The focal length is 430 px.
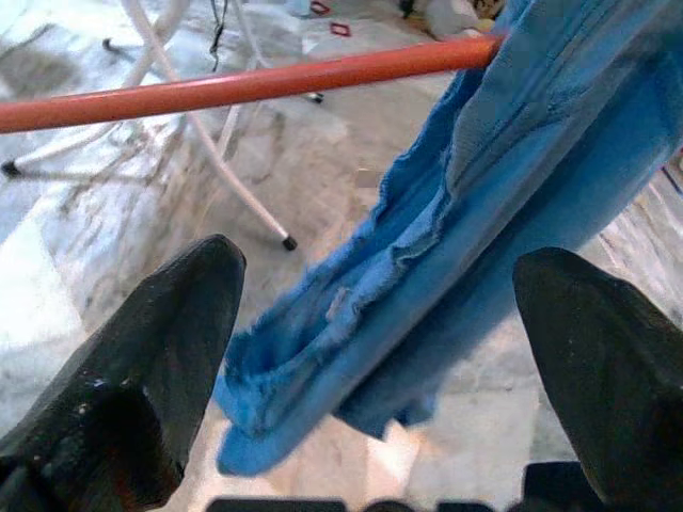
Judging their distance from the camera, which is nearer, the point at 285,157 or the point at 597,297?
the point at 597,297

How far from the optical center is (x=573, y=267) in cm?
8.5

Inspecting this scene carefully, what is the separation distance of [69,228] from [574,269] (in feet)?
3.220

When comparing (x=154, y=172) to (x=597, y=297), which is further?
(x=154, y=172)

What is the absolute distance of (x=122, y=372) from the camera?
2.23 inches

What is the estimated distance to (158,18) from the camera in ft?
2.246

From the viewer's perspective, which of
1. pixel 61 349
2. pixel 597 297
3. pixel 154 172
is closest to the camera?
pixel 597 297

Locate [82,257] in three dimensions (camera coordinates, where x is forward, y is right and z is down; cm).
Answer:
(84.6, -50.0, 1.2)

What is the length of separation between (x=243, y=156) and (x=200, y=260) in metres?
1.068

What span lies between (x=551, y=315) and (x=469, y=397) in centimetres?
89.0

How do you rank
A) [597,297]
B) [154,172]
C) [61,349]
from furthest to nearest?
[154,172] → [61,349] → [597,297]

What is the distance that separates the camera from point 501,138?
13.3 centimetres

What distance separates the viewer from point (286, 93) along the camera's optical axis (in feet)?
0.537

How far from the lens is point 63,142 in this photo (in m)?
0.891

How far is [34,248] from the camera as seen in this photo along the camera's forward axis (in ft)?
2.729

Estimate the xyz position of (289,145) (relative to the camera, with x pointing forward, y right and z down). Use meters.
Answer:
(1.167, -0.136, -0.282)

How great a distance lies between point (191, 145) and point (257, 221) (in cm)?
27.2

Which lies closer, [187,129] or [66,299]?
[66,299]

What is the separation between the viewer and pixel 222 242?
9.3 cm

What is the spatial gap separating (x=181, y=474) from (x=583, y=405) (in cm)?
6.8

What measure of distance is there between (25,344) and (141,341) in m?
0.857

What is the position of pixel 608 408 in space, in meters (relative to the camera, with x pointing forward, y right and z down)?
(0.066, 0.041, 0.024)

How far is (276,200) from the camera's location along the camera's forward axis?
3.435ft
